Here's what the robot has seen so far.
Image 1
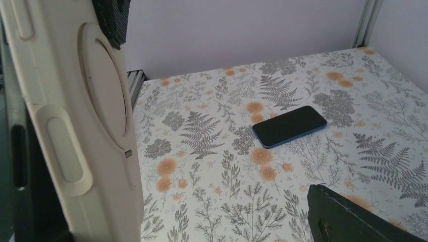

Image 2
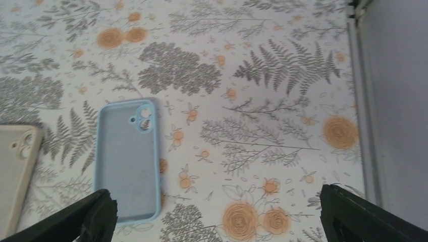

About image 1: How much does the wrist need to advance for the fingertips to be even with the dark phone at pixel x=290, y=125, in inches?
Roughly 13.8 inches ahead of the tips.
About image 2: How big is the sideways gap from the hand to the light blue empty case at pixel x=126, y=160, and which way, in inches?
About 4.6 inches to the left.
